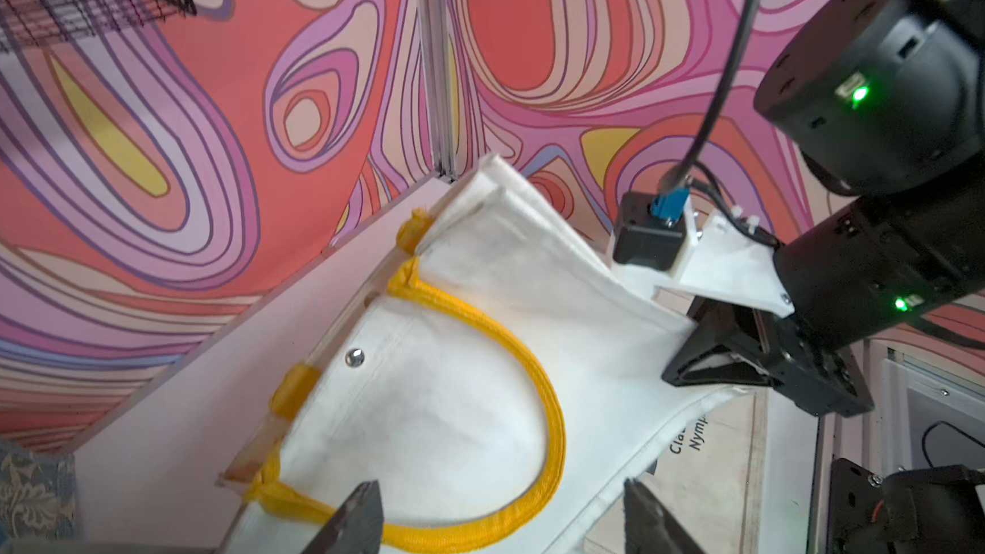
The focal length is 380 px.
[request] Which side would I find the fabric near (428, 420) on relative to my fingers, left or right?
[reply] It's left for the fabric near (428, 420).
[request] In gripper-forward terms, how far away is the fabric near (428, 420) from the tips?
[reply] 9.1 cm ahead.
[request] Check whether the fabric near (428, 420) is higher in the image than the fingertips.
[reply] Yes.
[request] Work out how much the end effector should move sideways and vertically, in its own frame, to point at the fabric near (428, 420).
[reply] Move 3.7 cm to the left and 6.4 cm down.
